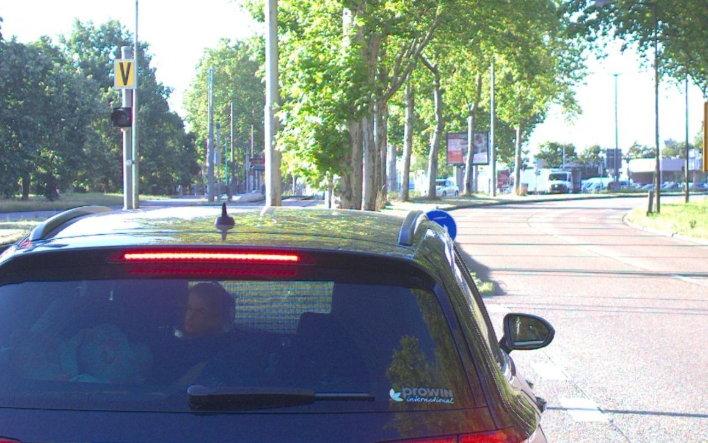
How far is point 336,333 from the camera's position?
16.4ft

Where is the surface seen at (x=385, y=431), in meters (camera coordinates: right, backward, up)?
(0.07, -4.79, -0.47)

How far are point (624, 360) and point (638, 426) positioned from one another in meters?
5.14

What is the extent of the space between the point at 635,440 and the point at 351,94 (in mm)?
28675

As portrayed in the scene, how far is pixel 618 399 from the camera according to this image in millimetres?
15048

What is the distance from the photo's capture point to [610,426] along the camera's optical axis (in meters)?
13.4

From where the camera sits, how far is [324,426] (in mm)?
4768

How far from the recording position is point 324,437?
4800 millimetres

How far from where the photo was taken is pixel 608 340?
2101cm

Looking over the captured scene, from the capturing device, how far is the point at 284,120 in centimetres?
4285

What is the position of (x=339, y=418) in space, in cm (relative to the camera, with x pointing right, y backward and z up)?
(-3, -480, -45)

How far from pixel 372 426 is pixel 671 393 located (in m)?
11.1

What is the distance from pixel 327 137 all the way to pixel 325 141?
1.66 feet

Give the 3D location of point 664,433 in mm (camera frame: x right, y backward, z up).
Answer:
(1934, -12975, -1309)

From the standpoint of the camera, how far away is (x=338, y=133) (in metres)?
40.7

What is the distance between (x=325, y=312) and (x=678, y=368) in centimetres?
1349

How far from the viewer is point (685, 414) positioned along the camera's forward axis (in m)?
14.2
